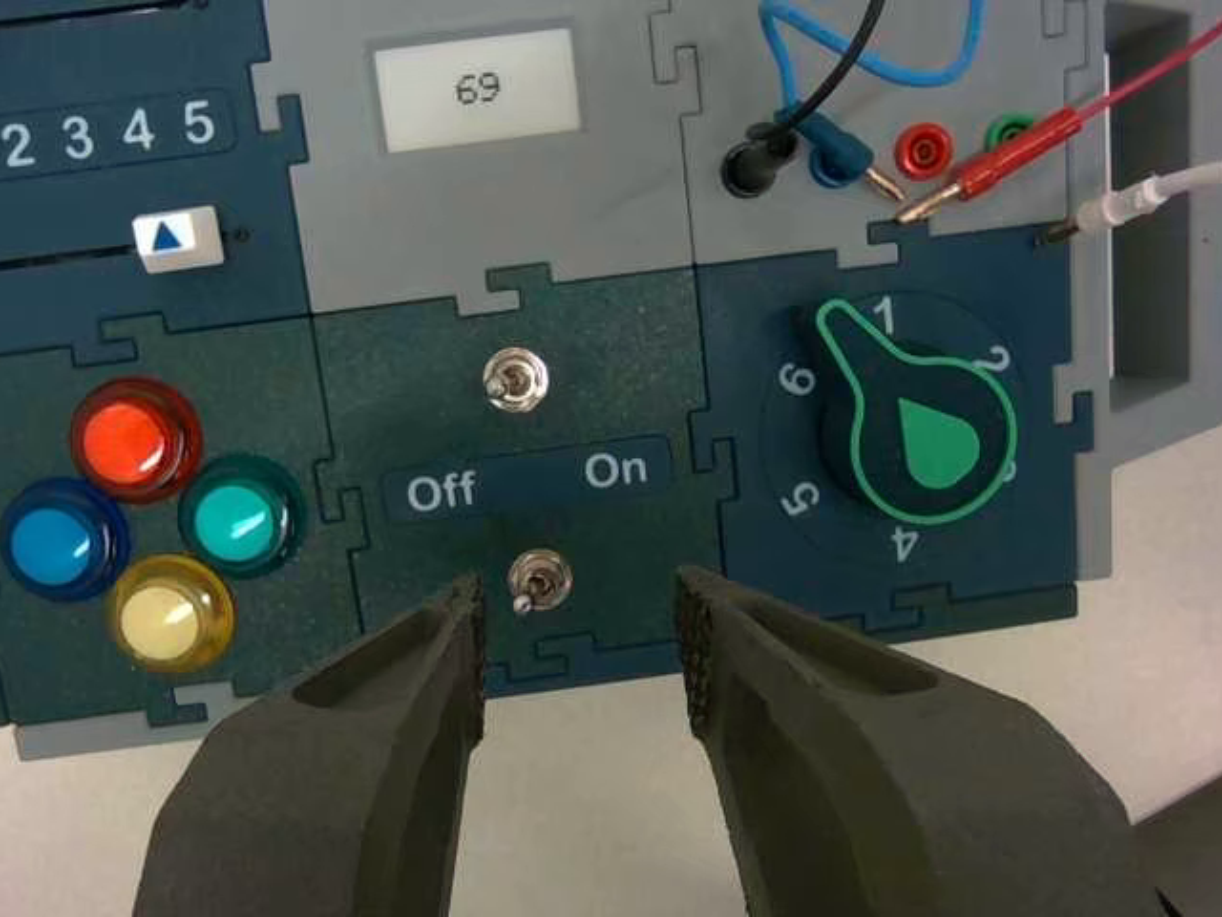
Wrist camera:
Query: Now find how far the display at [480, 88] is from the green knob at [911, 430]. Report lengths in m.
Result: Roughly 0.14 m in a straight line.
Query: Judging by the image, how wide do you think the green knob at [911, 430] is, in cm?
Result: 5 cm
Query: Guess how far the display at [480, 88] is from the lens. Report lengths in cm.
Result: Maybe 21 cm.
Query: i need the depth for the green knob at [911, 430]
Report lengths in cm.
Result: Approximately 20 cm.
